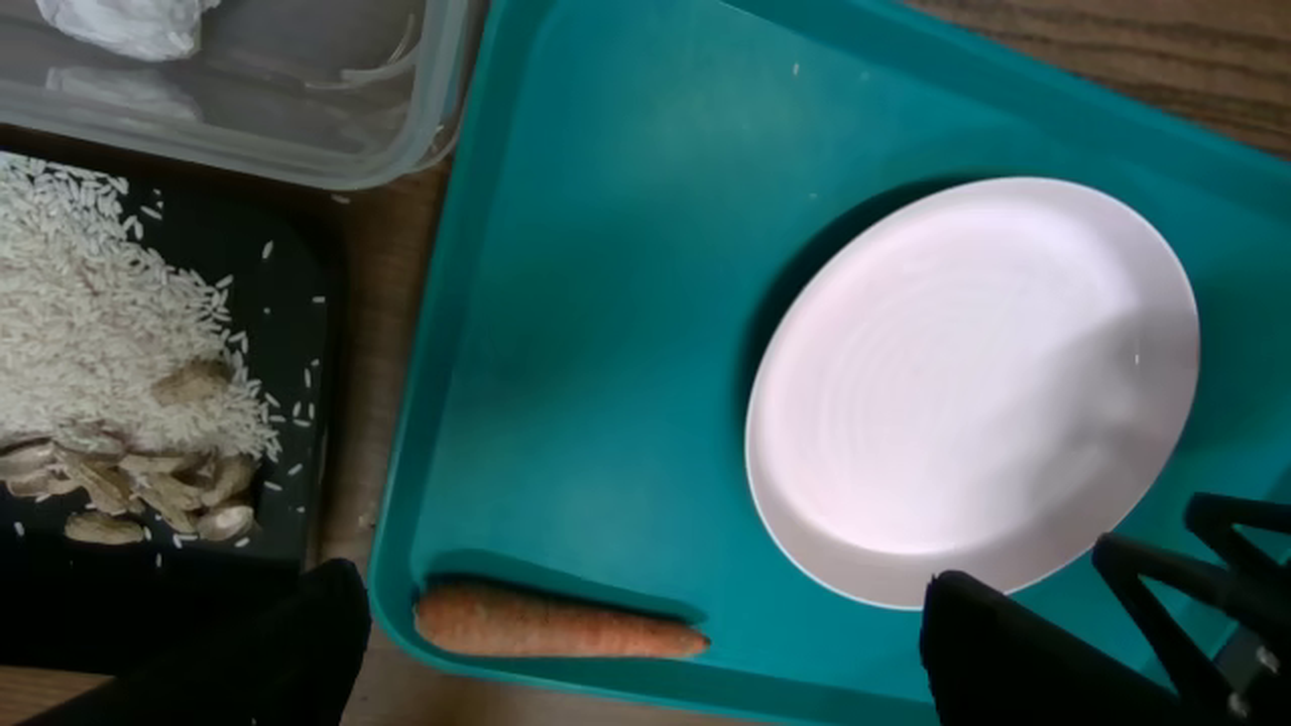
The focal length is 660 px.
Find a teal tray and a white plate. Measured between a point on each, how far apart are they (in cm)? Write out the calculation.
Teal tray: at (700, 132), depth: about 23.0 cm
White plate: at (971, 404), depth: about 27.8 cm
Gap in the image plane: about 15.5 cm
Depth gap = 27.8 - 23.0 = 4.8 cm
Straight-line distance = sqrt(gap in the image plane^2 + depth gap^2) = sqrt(15.5^2 + 4.8^2) = 16.2 cm
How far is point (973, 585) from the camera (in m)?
0.085
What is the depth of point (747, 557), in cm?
29.7
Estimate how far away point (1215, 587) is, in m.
0.211
